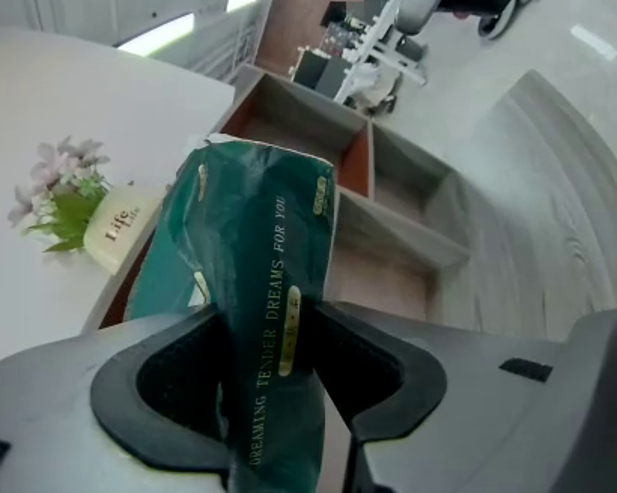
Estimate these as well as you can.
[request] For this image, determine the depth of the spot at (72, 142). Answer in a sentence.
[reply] The spot at (72, 142) sits about 279 mm away.
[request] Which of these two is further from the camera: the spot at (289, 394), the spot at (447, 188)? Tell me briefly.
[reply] Looks like the spot at (447, 188).
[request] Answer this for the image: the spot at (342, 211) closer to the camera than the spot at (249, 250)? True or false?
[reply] false
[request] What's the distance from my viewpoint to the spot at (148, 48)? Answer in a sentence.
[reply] That's 1118 mm.
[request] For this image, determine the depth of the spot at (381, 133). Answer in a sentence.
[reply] The spot at (381, 133) sits about 524 mm away.
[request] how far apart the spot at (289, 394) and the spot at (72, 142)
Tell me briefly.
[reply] Roughly 572 mm.
